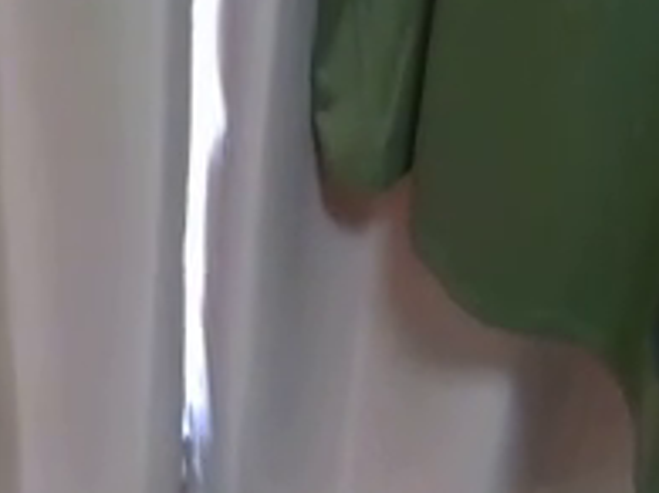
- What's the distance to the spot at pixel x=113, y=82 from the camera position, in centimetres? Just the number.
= 63.3
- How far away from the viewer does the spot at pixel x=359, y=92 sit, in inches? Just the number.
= 26.1
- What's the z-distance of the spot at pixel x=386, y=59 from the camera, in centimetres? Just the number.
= 64.4
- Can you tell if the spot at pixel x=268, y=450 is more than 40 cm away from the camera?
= Yes
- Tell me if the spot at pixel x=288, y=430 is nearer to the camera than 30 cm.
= No
